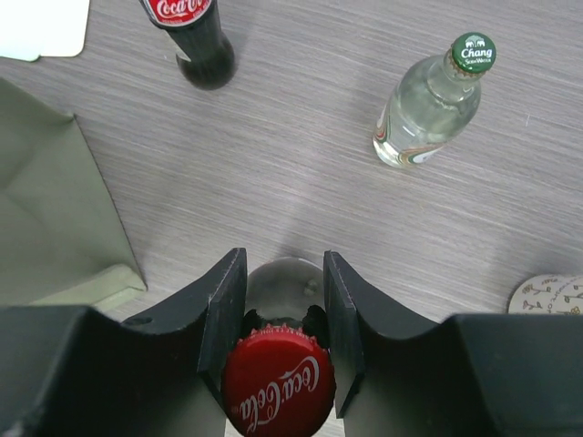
Q1. Check whether the cola bottle at (205, 55) lies right of the TCP.
a. No b. Yes
A1. a. No

Q2. Nearer to the end effector: the green bottle at (434, 102) or the cap at (278, 375)?
a. the green bottle b. the cap
A2. b. the cap

Q3. Measured only along the gripper's pointing direction, how far away from the fingertips is the cola bottle at (205, 55)?
a. 6 inches b. 16 inches c. 25 inches d. 10 inches
A3. d. 10 inches

